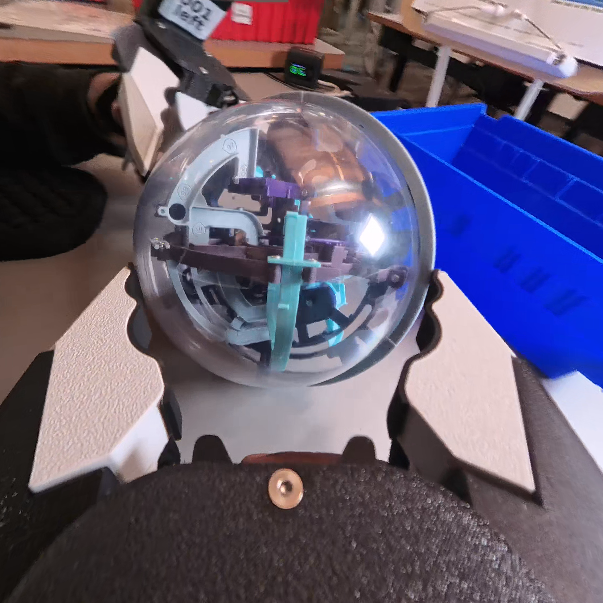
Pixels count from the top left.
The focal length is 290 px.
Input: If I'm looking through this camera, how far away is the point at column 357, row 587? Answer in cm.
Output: 4.3 centimetres
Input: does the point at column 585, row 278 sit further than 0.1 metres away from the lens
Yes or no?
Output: yes
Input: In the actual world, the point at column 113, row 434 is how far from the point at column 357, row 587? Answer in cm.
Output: 5.2 centimetres
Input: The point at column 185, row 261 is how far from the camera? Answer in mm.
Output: 118 millimetres
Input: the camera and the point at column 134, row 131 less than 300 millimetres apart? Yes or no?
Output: yes
